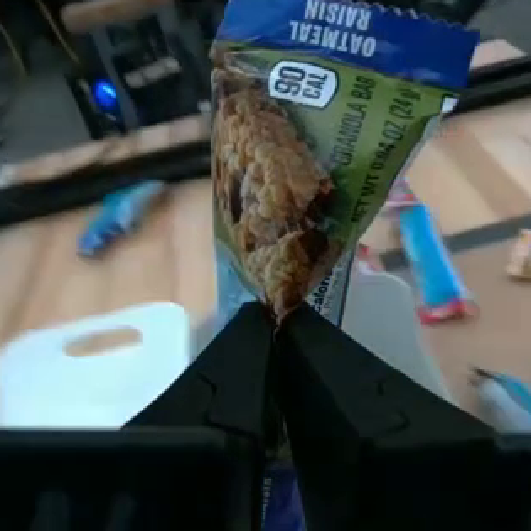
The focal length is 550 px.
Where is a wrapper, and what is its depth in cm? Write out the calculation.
Pixel: (337, 69)
Endpoints: (273, 313), (355, 3)
Size in the image = sqrt((355 - 273)^2 + (313 - 3)^2) = 321 px
Physical size: about 5.6 cm
Distance = focal length * physical size / size in the image = 550 * 5.6 / 321 = 9.6 cm
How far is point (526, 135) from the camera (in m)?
0.579
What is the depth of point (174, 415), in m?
0.062
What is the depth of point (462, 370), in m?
0.367
